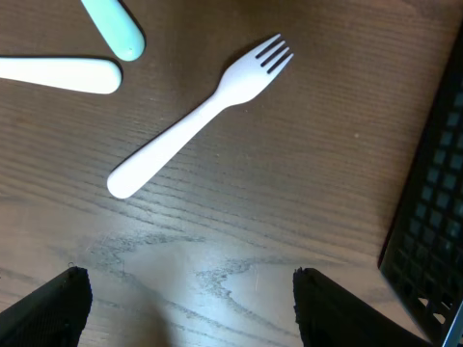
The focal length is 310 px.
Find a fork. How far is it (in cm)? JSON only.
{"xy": [254, 71], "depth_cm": 20.5}
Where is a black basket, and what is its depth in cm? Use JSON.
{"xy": [438, 255], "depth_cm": 18.4}
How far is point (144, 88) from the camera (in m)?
0.217
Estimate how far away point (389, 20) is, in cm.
20.2
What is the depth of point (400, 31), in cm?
20.4
